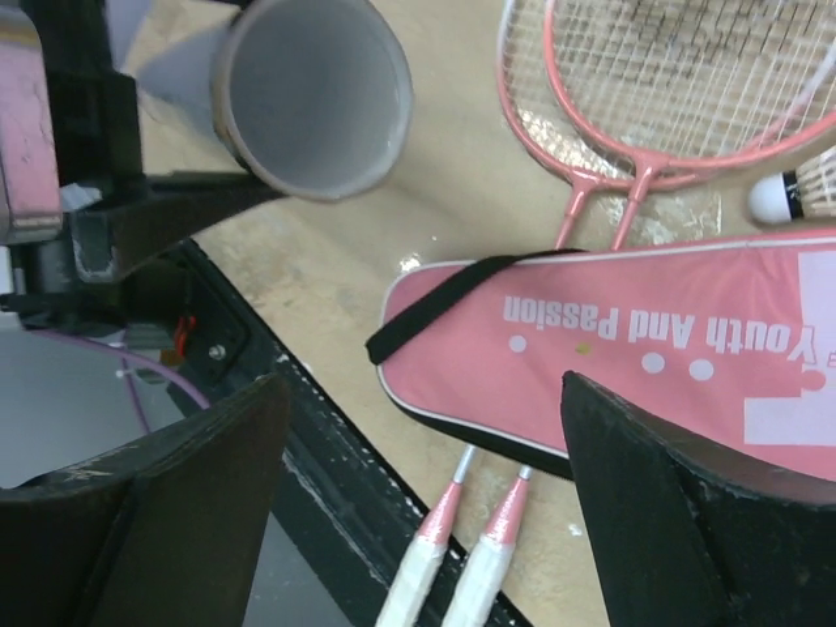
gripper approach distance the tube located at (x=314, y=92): 9.6cm
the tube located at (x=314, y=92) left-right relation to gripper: left
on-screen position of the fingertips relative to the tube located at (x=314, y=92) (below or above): below
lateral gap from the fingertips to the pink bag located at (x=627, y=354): right 11.3cm
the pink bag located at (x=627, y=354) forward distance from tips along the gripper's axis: 8.8cm
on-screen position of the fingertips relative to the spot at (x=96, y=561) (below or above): above
